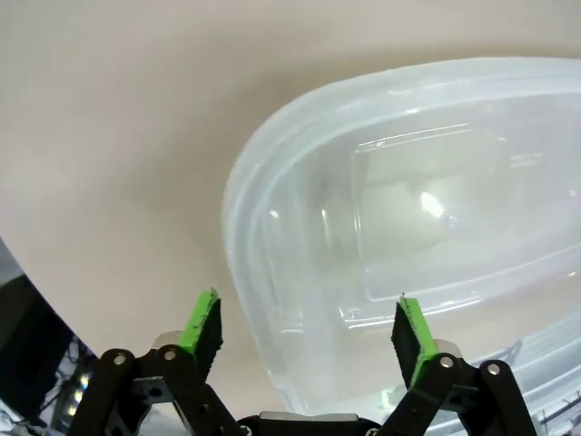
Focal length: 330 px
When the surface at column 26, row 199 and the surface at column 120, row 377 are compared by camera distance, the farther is the surface at column 26, row 199.
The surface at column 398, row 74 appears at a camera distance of 5.7 in.
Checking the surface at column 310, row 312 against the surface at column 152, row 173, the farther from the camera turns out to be the surface at column 310, row 312.
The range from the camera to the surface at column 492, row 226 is 7.5 in.
